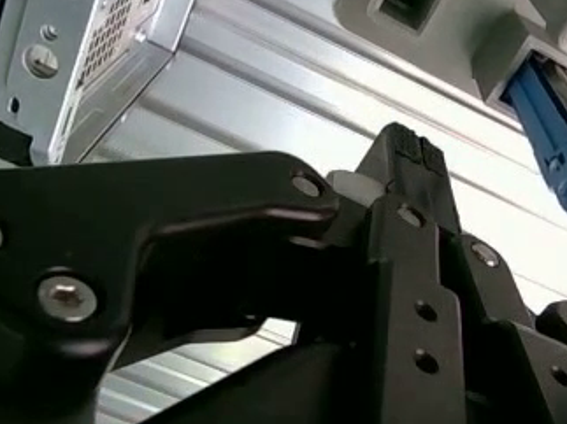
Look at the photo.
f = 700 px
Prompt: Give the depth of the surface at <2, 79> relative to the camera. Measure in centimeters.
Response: 20.2

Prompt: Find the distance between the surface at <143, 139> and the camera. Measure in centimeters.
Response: 40.0

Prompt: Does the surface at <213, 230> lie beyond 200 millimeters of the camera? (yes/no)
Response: No.

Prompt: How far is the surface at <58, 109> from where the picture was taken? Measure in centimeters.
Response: 20.3

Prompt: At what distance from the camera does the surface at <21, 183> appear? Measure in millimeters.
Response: 88

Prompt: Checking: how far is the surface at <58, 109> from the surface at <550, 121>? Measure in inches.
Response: 7.0

